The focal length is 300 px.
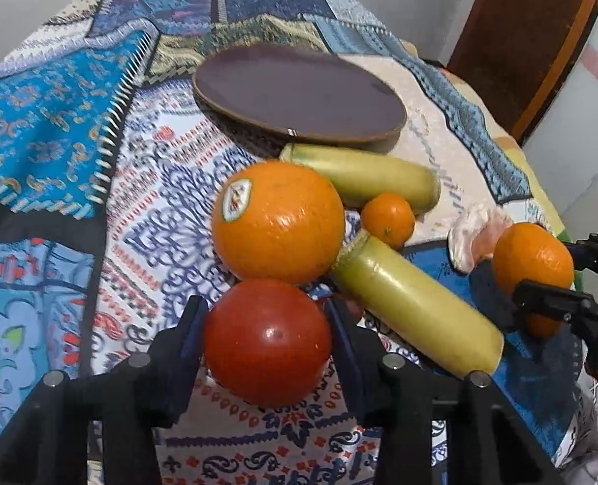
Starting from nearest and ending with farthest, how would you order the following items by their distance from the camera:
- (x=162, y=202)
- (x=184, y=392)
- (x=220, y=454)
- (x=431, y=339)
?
(x=184, y=392), (x=220, y=454), (x=431, y=339), (x=162, y=202)

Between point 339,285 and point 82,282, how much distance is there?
0.443ft

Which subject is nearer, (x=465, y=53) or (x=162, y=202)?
(x=162, y=202)

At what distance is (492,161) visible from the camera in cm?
28.7

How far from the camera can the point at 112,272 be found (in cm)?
13.9

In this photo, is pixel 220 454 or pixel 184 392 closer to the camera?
pixel 184 392

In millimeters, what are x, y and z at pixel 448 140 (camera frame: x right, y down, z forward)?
(163, -106, 284)

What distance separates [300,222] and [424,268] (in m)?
0.10

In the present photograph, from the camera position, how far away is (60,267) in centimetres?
12.1

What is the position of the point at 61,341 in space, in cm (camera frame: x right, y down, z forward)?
(-10.5, 4.7, 10.0)

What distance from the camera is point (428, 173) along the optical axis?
192mm

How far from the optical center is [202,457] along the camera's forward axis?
0.09 meters

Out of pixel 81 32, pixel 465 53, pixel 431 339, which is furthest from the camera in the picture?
pixel 465 53

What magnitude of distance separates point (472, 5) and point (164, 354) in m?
2.40

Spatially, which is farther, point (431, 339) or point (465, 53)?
point (465, 53)

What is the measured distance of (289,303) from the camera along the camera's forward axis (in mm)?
103

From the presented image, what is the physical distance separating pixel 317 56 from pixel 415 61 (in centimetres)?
20.2

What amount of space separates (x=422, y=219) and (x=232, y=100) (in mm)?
174

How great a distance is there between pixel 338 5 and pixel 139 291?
0.59 m

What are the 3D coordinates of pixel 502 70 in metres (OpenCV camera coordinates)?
(1.357, -1.067, 1.388)

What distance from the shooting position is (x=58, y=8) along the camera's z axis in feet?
2.00

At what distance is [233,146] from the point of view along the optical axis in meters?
0.20

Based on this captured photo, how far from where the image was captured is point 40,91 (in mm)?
171
